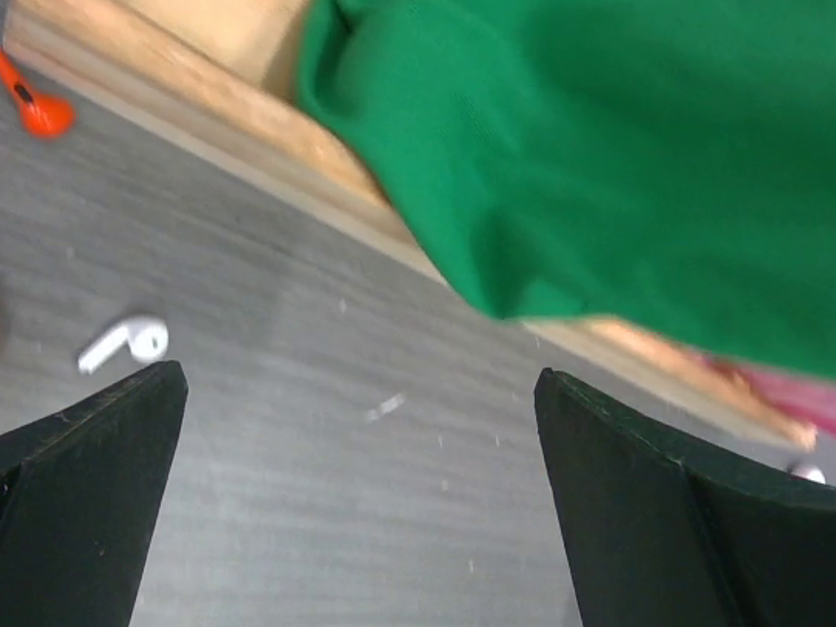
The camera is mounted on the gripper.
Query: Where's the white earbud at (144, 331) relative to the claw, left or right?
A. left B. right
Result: A
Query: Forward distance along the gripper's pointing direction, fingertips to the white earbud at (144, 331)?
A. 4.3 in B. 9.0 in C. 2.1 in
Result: C
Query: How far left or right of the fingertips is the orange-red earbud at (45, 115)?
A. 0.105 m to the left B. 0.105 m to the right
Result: A
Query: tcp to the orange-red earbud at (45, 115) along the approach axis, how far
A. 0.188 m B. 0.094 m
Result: B
